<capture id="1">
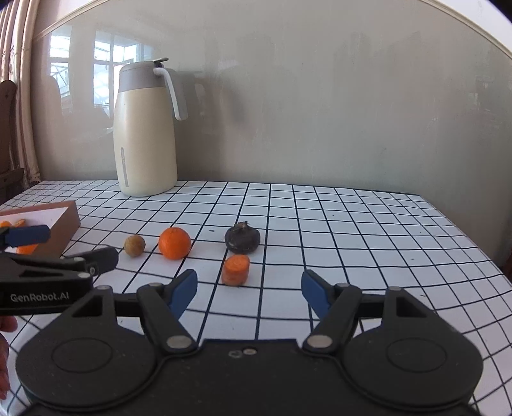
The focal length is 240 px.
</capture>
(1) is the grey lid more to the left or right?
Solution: left
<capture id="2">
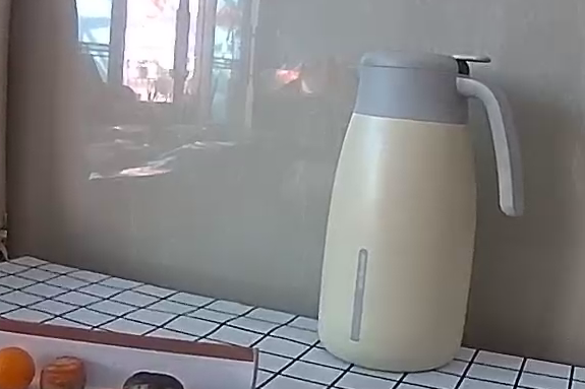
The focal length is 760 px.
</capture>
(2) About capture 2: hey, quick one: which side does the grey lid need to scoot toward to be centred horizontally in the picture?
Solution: left
